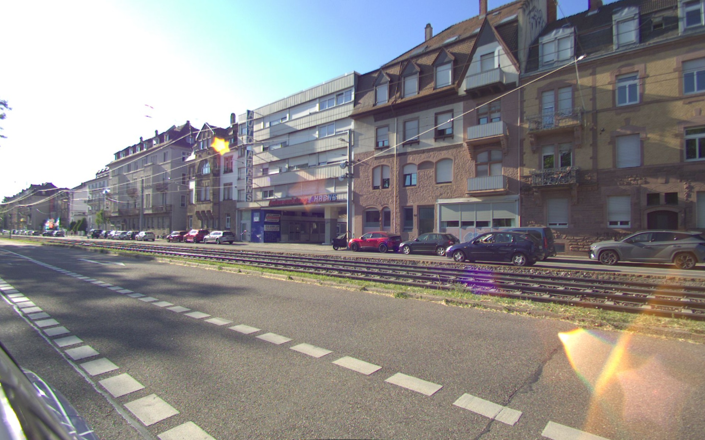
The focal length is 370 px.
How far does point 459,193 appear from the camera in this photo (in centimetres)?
2712

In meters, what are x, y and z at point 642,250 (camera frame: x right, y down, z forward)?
(13.21, 1.38, 16.38)

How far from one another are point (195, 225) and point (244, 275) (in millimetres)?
47588

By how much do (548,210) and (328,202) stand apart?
19377mm

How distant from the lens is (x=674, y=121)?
1933cm

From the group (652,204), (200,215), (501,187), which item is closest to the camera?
(652,204)

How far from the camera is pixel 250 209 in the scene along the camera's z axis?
148 feet

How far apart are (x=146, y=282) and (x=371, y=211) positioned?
2434 cm

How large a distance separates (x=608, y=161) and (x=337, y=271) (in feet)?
58.7

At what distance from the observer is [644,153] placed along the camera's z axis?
66.0ft

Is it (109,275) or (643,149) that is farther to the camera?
(643,149)

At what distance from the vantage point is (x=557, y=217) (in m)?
23.0

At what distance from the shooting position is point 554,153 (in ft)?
75.8

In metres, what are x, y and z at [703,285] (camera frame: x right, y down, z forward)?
(9.61, 1.76, 9.87)

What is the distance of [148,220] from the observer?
66.4m

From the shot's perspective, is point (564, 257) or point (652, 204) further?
point (652, 204)

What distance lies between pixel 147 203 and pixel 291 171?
37.9 m

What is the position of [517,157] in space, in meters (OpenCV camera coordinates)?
(11.43, -3.97, 24.51)

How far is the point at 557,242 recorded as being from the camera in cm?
1435

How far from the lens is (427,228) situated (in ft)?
95.1

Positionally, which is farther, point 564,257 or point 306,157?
point 306,157

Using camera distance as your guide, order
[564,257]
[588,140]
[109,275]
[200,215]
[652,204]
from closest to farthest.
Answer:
[109,275] → [564,257] → [652,204] → [588,140] → [200,215]

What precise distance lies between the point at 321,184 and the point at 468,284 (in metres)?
27.8
